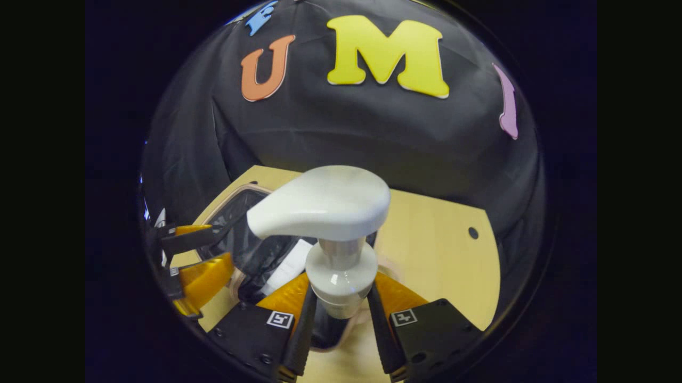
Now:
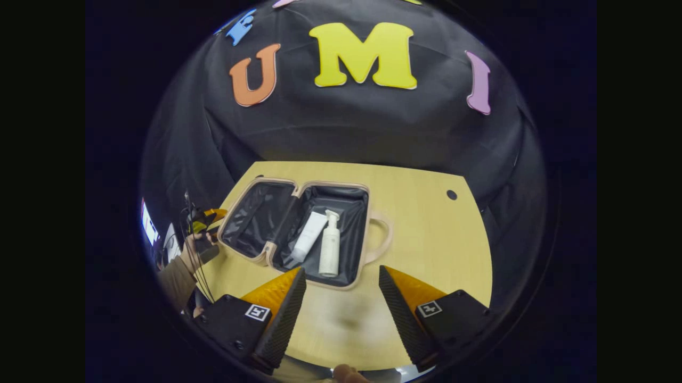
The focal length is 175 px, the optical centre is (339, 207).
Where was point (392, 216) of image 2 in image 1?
[404, 255]
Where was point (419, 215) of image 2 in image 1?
[433, 256]
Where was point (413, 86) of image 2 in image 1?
[445, 94]
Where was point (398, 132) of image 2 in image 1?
[420, 149]
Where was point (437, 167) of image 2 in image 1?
[458, 197]
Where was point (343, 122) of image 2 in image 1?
[356, 130]
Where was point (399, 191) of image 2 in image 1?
[412, 222]
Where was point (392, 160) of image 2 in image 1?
[408, 183]
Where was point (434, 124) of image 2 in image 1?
[463, 144]
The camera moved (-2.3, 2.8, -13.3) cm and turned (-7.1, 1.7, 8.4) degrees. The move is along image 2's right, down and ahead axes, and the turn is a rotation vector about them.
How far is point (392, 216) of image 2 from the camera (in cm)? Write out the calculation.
Same point in image 1: (404, 255)
Lens distortion: too large to triangulate
Estimated depth ≈ 53.8 cm
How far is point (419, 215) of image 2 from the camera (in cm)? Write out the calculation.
Same point in image 1: (433, 256)
Lens distortion: too large to triangulate
Estimated depth ≈ 53.0 cm
